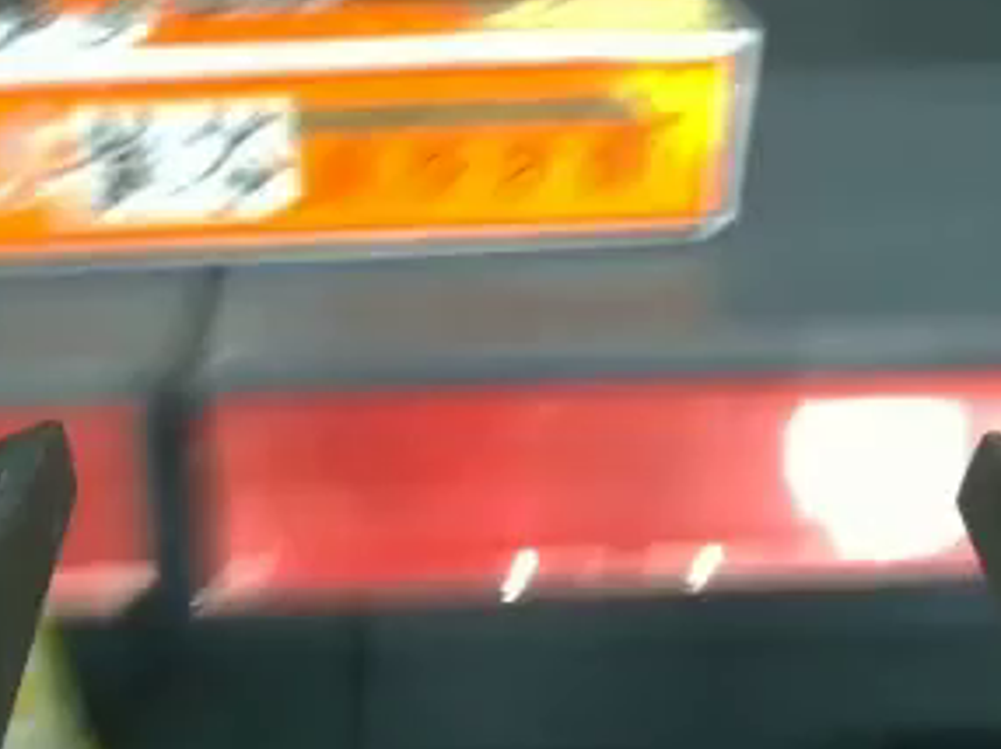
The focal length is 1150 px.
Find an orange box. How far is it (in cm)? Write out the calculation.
Pixel: (533, 120)
Opposite edges: (305, 14), (317, 255)
Size in pixels = sqrt((317 - 305)^2 + (255 - 14)^2) = 241 px
Actual size ≈ 5.3 cm
Distance = focal length * actual size / size in pixels = 1150 * 5.3 / 241 = 25.3 cm
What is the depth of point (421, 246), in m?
0.27
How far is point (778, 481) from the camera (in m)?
0.24
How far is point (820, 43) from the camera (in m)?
0.35
